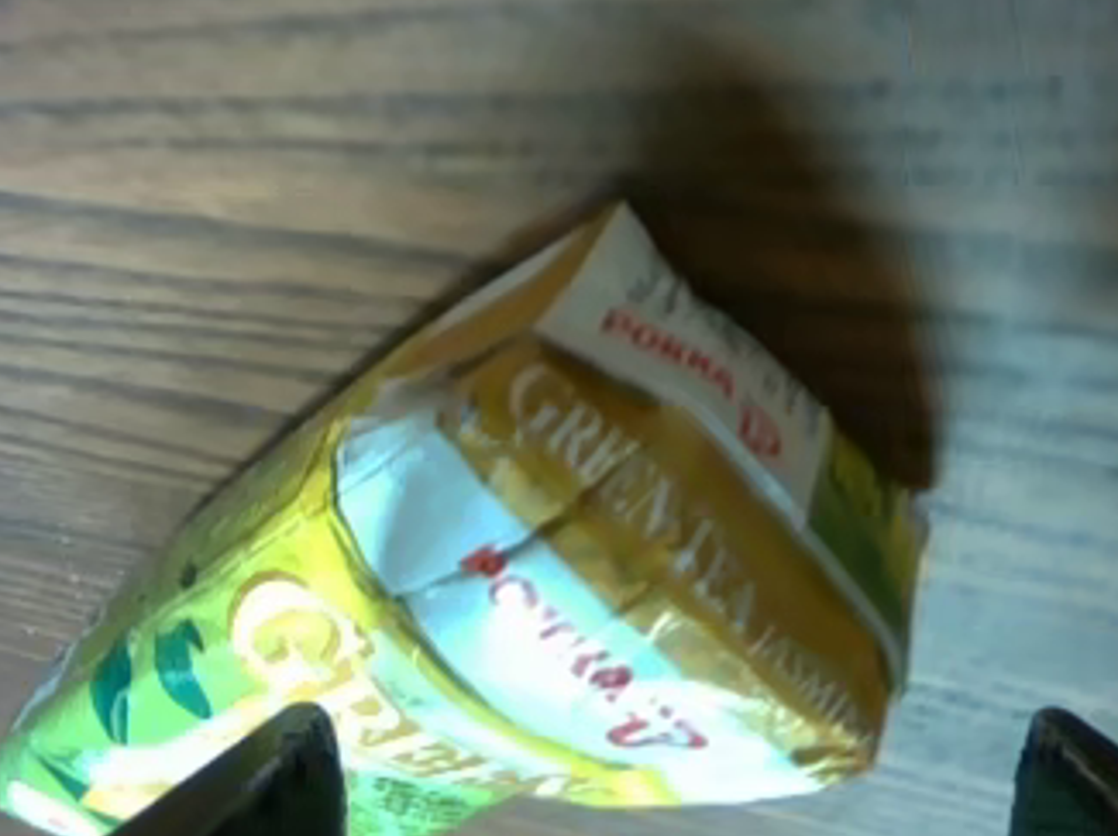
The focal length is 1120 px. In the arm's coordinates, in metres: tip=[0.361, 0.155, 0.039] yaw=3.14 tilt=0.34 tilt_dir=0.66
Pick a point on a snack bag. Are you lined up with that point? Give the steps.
Snack bag: pixel (562, 555)
Going straight down, the gripper lands at: (688, 711)
Gap right in the image ~ -0.012 m
Gap up in the image ~ 0.015 m
Image right, in the arm's axes = (cos(yaw), sin(yaw)) = (cos(3.14), sin(3.14)) = (-1.000, 0.002)
Image up, in the arm's axes = (-sin(yaw), cos(yaw)) = (-0.002, -1.000)
Move = gap right * image right + gap up * image up = -0.012 * (-1.000, 0.002) + 0.015 * (-0.002, -1.000) = (0.012, -0.015) m
Goal = tip + move = (0.361, 0.155) + (0.012, -0.015) = (0.373, 0.140) m
Length of the move = sqrt(0.012**2 + (-0.015)**2) = 0.019 m
Lined up (within 0.02 m)? 0.019 < 0.02, so yes
